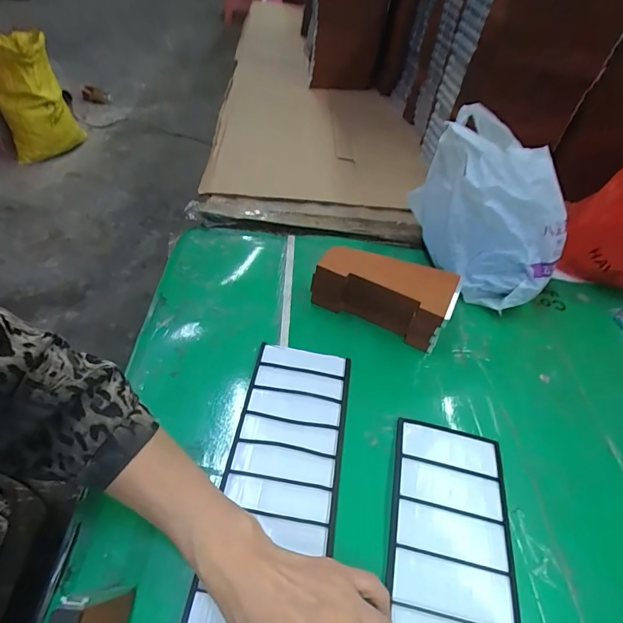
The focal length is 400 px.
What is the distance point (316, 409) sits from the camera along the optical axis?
0.394m

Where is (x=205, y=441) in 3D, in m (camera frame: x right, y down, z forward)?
(-0.096, 0.118, 0.368)

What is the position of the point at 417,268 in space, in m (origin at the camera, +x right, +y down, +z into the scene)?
(0.122, -0.050, 0.466)

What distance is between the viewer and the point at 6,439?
0.822 ft

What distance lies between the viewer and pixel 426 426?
15.54 inches

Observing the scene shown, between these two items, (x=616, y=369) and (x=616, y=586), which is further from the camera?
(x=616, y=369)

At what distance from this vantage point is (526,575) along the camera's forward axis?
1.037ft

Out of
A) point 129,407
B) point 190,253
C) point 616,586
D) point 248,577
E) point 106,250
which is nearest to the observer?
point 248,577

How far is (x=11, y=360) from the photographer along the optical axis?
245 millimetres

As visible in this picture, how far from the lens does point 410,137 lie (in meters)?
0.834

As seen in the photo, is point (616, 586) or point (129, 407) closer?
point (129, 407)

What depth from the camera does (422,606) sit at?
11.62 inches

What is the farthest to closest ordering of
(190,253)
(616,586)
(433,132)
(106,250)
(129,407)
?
(106,250)
(433,132)
(190,253)
(616,586)
(129,407)

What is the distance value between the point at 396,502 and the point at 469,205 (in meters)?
0.332

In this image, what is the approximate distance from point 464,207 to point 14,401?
0.465 meters

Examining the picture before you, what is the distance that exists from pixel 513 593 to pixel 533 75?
0.709 m

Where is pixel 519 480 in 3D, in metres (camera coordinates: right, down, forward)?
(0.191, 0.156, 0.371)

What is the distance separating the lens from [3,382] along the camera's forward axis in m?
0.240

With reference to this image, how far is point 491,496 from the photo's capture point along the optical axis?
35.2cm

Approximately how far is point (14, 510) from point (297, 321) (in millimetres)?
341

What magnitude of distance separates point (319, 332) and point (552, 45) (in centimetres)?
54.2

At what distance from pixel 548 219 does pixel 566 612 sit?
1.247 ft

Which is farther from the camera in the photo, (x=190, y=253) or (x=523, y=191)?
(x=190, y=253)
